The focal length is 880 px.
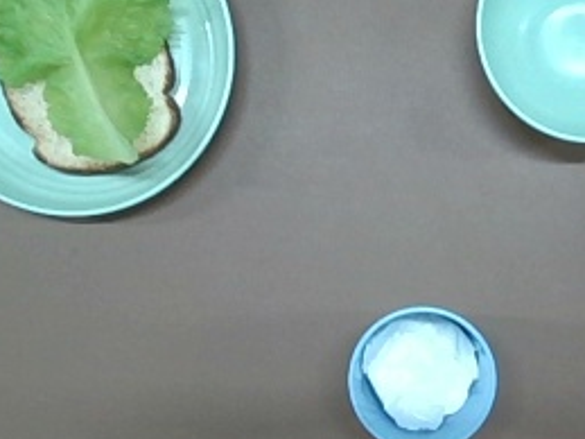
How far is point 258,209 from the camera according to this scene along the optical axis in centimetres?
57.2

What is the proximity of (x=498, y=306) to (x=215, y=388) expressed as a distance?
0.190 metres

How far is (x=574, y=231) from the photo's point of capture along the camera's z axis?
54.5cm

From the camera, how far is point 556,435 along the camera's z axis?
0.544m

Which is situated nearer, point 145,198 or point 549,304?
point 549,304

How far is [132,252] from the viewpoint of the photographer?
22.93 inches

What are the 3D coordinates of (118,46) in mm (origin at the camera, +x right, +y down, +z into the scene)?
(-102, -102, 560)

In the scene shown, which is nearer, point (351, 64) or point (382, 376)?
point (382, 376)

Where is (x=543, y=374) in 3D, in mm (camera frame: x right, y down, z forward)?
(162, 100, 546)

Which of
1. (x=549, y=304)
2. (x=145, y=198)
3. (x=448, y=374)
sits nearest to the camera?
(x=448, y=374)

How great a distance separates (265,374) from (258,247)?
0.082m

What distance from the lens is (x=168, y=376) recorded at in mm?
578

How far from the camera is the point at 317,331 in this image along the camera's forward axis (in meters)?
0.566

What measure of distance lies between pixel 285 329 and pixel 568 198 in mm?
200

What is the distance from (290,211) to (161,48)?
12.5 centimetres

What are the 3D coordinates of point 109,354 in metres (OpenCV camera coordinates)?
(-0.116, 0.088, 0.584)

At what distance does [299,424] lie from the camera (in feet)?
1.859

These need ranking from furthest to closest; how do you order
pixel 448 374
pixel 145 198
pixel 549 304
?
pixel 145 198 > pixel 549 304 > pixel 448 374

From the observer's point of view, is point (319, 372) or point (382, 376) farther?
point (319, 372)

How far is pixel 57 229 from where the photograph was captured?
1.933ft

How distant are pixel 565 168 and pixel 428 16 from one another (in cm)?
13.0

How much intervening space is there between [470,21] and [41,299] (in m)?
0.326

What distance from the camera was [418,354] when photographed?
1.692ft
